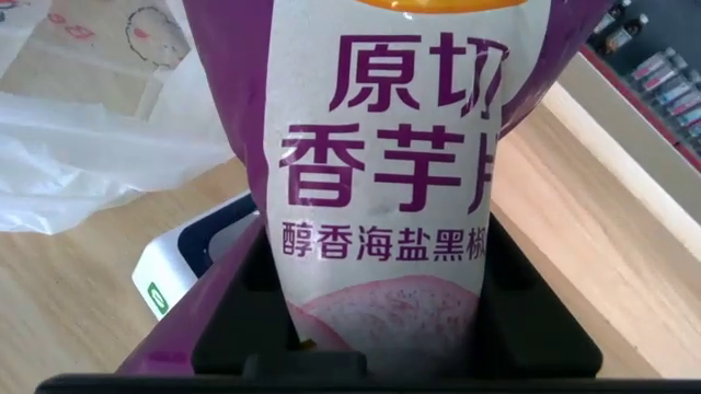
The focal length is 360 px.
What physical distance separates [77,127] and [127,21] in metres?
0.227

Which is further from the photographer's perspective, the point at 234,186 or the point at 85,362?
the point at 234,186

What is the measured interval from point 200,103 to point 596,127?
28.4 centimetres

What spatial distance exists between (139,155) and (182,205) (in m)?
0.078

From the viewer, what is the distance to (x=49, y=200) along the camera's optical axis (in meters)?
0.170

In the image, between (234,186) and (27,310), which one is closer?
(27,310)

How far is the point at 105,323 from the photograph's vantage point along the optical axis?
201mm

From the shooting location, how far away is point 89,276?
207 millimetres

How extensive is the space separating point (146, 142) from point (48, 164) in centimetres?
4.0

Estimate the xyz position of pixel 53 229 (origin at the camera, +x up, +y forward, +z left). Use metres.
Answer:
(-0.016, 0.179, 0.150)

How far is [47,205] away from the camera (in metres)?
0.171

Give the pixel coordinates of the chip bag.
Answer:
[382,164]

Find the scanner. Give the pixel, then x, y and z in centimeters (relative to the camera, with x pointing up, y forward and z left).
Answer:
(184, 264), at (-3.4, 18.4, 8.5)

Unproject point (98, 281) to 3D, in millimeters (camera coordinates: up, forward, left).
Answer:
(-49, 207, 147)

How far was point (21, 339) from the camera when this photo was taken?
0.593 ft

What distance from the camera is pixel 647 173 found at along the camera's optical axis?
0.256m

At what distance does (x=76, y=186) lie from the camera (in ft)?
0.570

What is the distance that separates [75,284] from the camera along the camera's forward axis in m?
0.202
